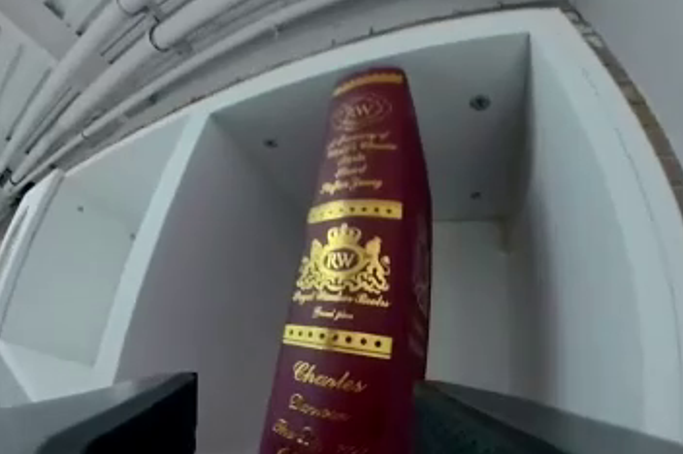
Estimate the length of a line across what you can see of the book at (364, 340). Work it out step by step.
Real span ≈ 6.0 cm
Edge pixels: (285, 324), (426, 353)
Apparent span = sqrt((426 - 285)^2 + (353 - 324)^2) = 144 px
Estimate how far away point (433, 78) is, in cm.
17.7
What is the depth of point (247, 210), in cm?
28.6
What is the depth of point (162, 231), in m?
0.203
